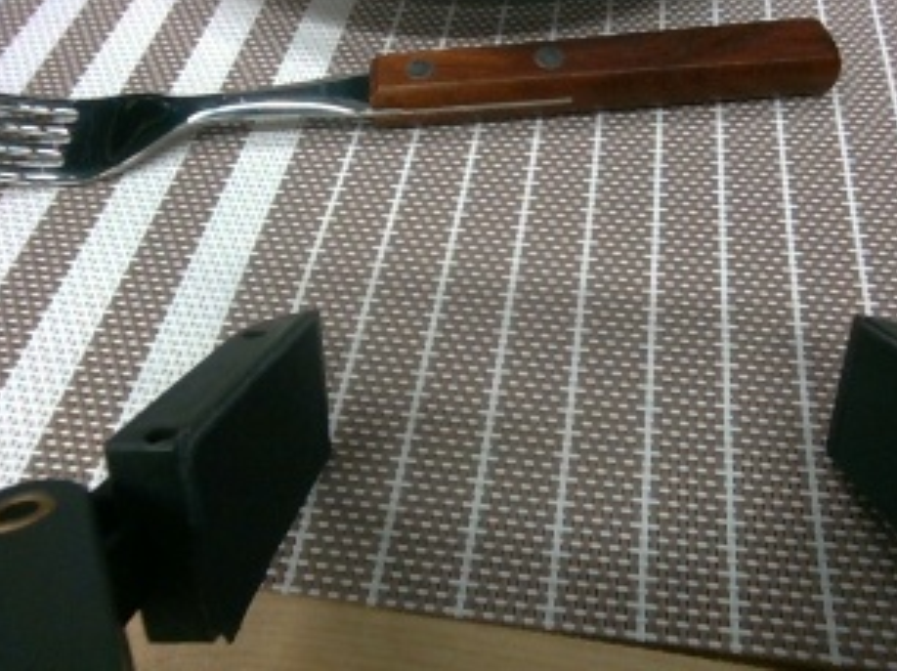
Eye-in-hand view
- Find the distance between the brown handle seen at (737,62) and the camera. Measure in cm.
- Its depth is about 13.0 centimeters.
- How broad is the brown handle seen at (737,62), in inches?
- Just about 0.6 inches.
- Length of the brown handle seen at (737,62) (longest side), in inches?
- I'd say 3.8 inches.
